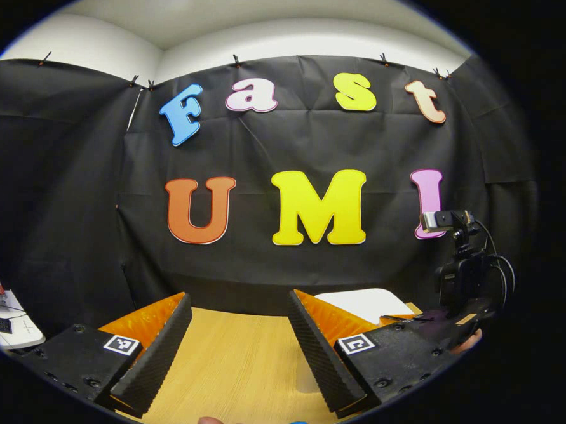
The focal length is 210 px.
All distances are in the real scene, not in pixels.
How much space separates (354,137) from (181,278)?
2.877 ft

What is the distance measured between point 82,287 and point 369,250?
1.07 metres

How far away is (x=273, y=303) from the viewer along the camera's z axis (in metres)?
0.67

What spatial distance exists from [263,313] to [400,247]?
563mm

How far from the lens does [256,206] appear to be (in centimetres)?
66.8

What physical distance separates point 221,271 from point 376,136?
0.80 meters

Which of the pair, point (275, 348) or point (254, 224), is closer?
point (275, 348)

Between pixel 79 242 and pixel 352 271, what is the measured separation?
3.317 feet

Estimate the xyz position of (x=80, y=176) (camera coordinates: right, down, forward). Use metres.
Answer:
(-0.748, -0.154, 0.470)

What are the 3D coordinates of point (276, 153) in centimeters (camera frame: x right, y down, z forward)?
(-1.6, -22.6, 66.7)

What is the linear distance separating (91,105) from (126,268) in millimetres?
866

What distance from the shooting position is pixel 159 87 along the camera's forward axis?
2.373ft

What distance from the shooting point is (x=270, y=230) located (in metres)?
0.67

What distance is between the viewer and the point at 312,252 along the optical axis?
664 millimetres

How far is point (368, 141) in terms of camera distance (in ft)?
2.17

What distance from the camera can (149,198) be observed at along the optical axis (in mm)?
688

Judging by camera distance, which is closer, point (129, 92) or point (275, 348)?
point (275, 348)

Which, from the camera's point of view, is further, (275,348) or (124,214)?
(124,214)

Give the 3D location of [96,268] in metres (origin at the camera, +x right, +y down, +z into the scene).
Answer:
(-0.709, 0.263, 0.512)

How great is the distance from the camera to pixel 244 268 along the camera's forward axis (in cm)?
67.0

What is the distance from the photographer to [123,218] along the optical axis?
2.247 feet
